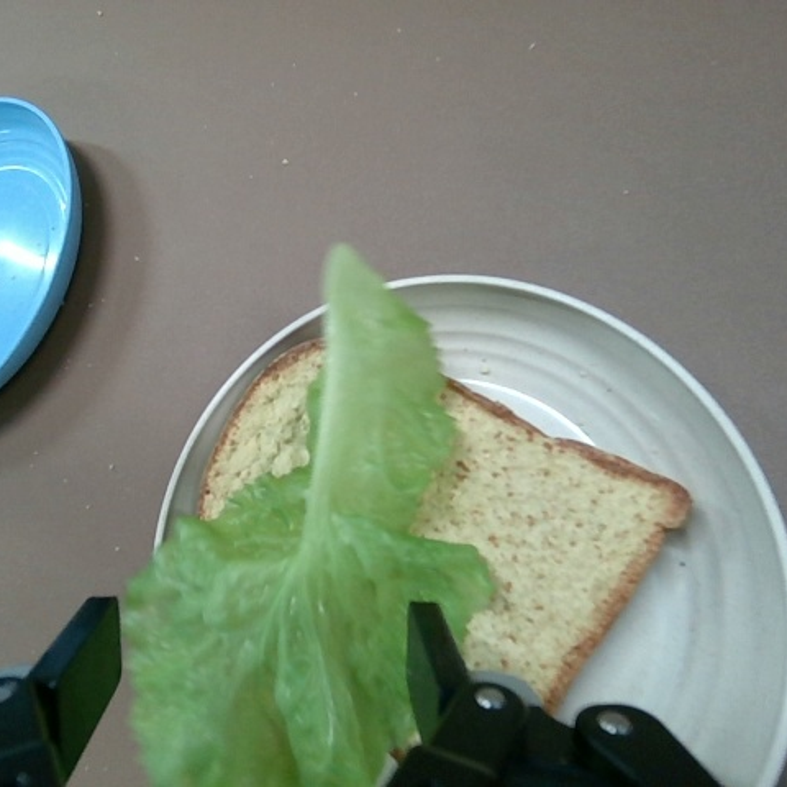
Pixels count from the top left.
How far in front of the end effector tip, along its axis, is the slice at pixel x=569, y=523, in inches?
0.9 in.
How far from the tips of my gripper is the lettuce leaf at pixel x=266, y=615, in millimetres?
11 mm.
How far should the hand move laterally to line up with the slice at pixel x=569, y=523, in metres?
0.087 m right.
